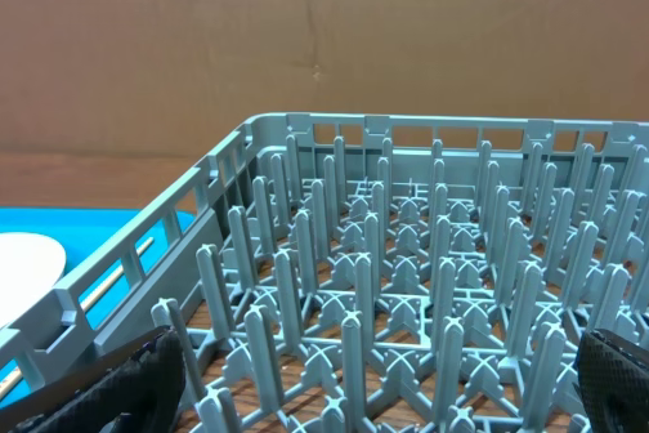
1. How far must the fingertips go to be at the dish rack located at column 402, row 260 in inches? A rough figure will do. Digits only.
10
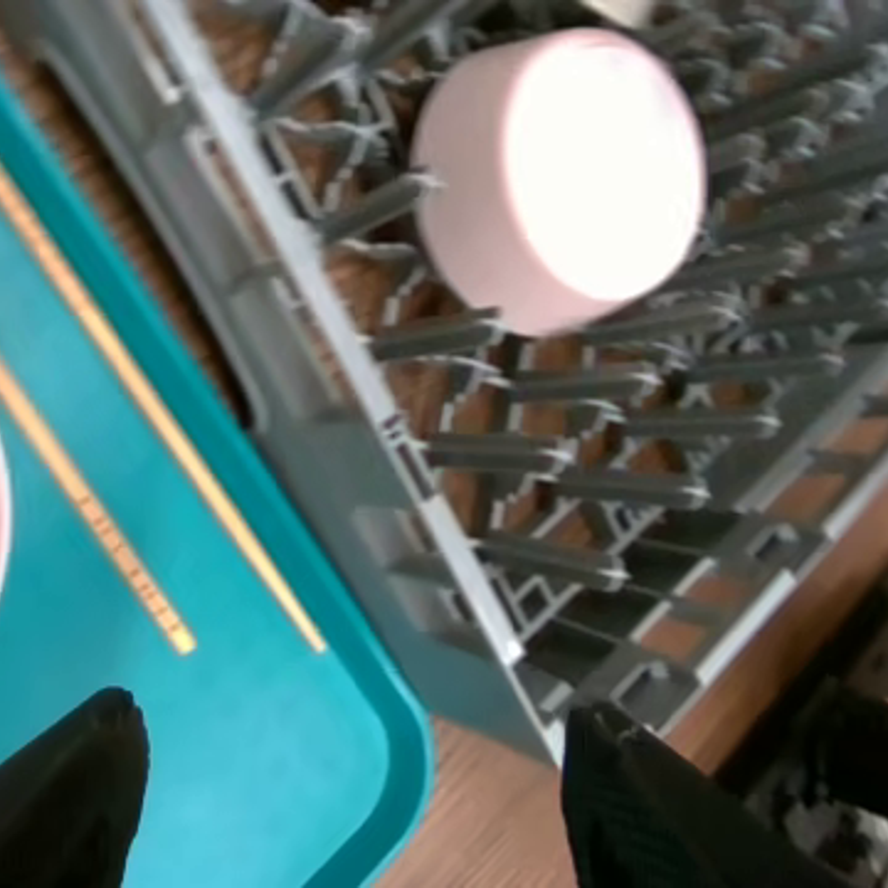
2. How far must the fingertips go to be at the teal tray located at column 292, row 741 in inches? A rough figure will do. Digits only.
10
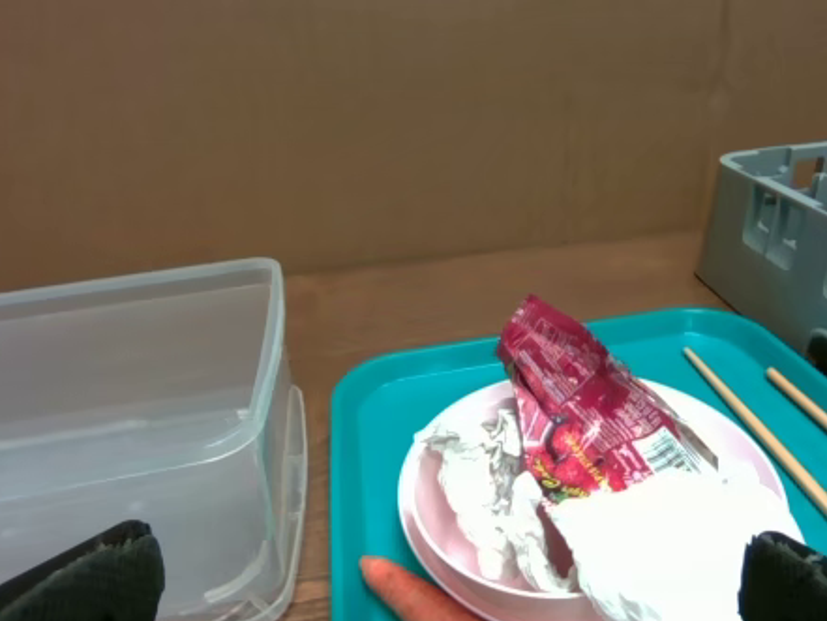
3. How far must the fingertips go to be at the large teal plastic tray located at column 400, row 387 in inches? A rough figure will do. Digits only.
13
